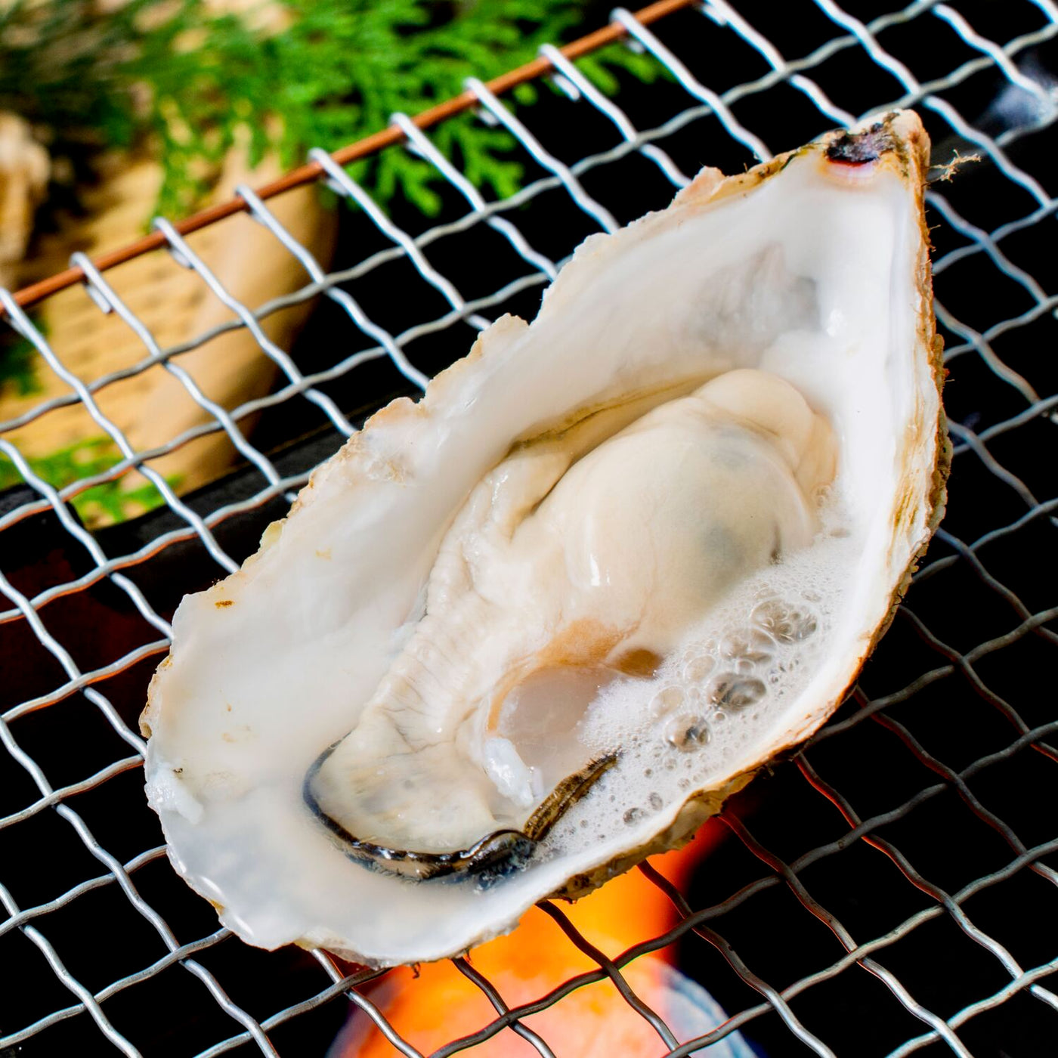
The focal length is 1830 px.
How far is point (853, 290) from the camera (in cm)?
22.5
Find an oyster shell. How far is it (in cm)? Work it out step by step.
Location: (573, 576)
Endpoints: (218, 906), (923, 233)
Span in pixels = √((923 - 218)² + (906 - 233)²) = 975 px
Physical span ≈ 11.3 cm
Depth = focal length · physical span / span in pixels = 1830 · 11.3 / 975 = 21.2 cm
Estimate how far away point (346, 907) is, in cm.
19.6
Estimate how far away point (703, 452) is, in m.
0.212
